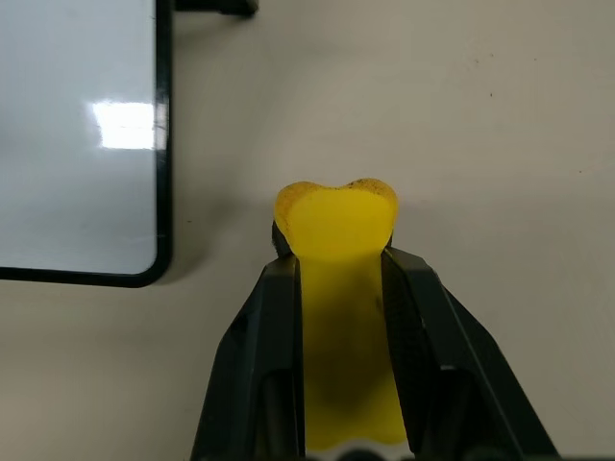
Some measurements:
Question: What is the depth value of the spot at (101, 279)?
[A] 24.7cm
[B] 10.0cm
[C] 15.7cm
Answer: B

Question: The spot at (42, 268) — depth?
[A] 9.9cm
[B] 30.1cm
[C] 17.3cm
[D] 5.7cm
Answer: A

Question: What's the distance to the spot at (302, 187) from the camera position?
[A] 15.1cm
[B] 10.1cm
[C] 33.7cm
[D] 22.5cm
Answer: B

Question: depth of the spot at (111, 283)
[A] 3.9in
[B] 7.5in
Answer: A

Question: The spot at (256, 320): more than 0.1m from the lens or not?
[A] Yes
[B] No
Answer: B

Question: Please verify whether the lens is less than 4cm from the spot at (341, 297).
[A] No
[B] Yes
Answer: A

